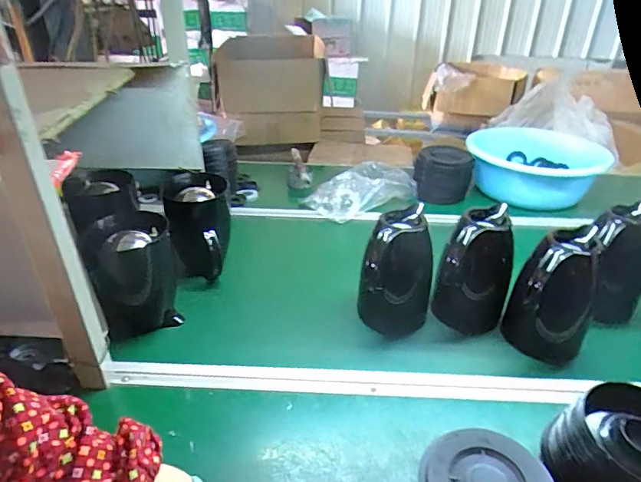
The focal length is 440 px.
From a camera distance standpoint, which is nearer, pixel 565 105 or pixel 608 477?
pixel 608 477

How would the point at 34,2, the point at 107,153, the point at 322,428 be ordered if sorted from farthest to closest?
the point at 34,2, the point at 107,153, the point at 322,428

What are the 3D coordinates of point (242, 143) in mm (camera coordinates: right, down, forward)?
(-324, -404, 1847)

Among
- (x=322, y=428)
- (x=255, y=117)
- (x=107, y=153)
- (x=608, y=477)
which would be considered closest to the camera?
(x=608, y=477)

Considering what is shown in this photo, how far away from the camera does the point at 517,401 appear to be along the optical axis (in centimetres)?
66.8

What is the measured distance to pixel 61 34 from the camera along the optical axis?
4.749 feet

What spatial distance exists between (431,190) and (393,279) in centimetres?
54.1

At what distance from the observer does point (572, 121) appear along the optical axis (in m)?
1.876

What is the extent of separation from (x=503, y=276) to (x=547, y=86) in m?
1.568

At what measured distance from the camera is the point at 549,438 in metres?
0.520

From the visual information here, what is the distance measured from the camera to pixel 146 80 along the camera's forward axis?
0.969 meters

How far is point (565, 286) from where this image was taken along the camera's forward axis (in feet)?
2.366

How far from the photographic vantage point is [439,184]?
1.235 m

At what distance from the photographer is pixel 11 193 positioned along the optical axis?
0.516 metres

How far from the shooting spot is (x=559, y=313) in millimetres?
740

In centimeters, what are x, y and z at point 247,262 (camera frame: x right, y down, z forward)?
(-16.6, 4.9, 100.4)

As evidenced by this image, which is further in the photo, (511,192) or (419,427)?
(511,192)

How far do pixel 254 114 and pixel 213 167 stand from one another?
69.1 cm

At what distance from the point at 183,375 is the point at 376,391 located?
30.0 cm

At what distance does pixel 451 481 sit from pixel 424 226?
15.66 inches

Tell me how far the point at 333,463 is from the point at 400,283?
0.326 metres

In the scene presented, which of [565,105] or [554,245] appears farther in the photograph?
[565,105]

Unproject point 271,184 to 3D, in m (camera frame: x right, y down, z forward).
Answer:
(-0.139, -0.160, 1.262)
